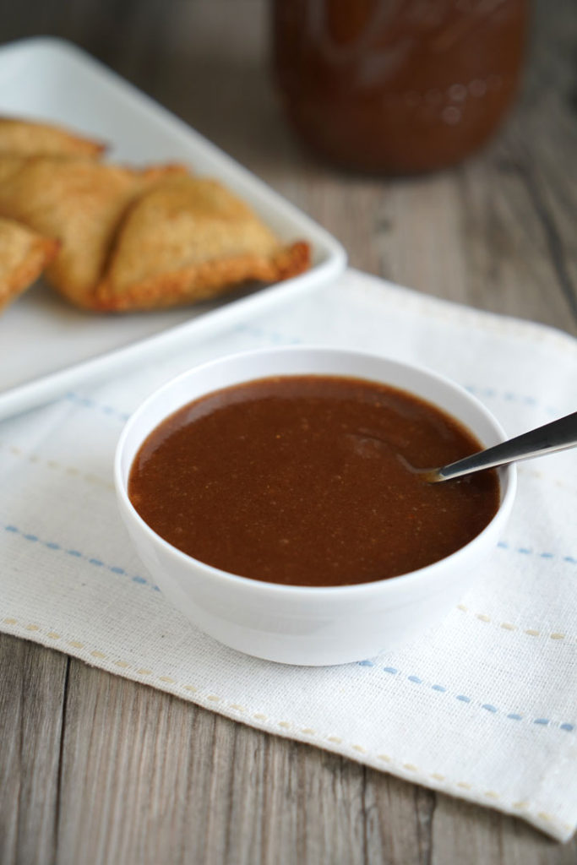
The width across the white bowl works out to 4.2 inches.
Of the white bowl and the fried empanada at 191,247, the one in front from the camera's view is the white bowl.
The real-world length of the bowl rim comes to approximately 4.4 inches.
